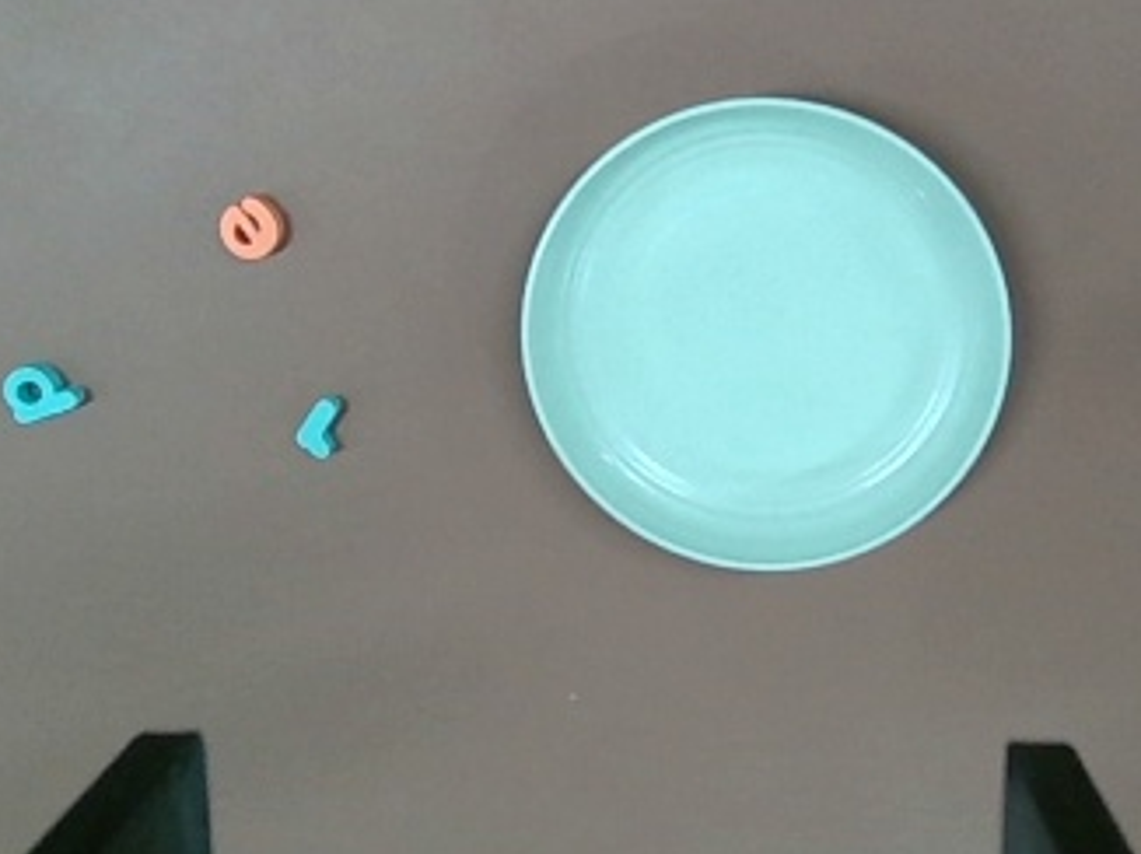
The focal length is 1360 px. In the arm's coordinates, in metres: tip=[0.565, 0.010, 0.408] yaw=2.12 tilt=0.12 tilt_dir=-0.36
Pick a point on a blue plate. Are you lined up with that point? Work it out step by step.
Blue plate: at (764, 309)
Spot straight below the gripper: (769, 235)
Error right in the picture ~ -0.002 m
Error up in the picture ~ -0.032 m
Picture right, in the arm's axes = (cos(yaw), sin(yaw)) = (cos(2.12), sin(2.12)) = (-0.522, 0.853)
Picture up, in the arm's axes = (-sin(yaw), cos(yaw)) = (-0.853, -0.522)
Move = error right * picture right + error up * picture up = -0.002 * (-0.522, 0.853) + (-0.032) * (-0.853, -0.522) = (0.028, 0.015) m
New position = tip + move = (0.565, 0.010) + (0.028, 0.015) = (0.593, 0.025) m
Length of the move = sqrt(0.028**2 + 0.015**2) = 0.032 m
Lined up (within 0.02 m)? 0.032 >= 0.02, so no
